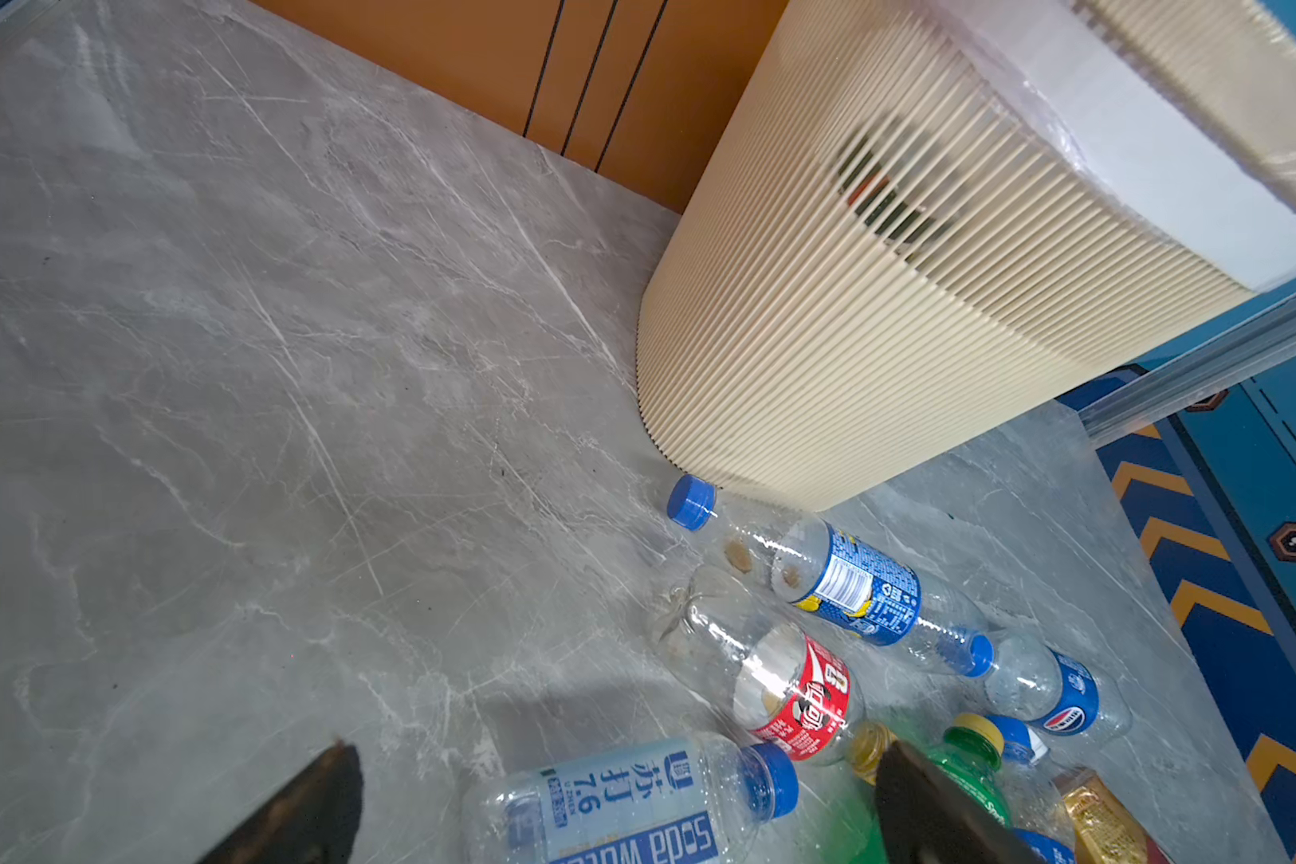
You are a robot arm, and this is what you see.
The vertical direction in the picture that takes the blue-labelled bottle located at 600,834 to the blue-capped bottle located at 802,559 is up.
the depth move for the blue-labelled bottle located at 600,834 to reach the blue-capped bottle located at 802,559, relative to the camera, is farther
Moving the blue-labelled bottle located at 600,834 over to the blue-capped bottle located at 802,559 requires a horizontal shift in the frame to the right.
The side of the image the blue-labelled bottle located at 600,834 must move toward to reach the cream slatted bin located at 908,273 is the right.
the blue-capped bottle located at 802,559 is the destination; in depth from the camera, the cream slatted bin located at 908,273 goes farther
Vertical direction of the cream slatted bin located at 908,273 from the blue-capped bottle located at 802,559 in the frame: up
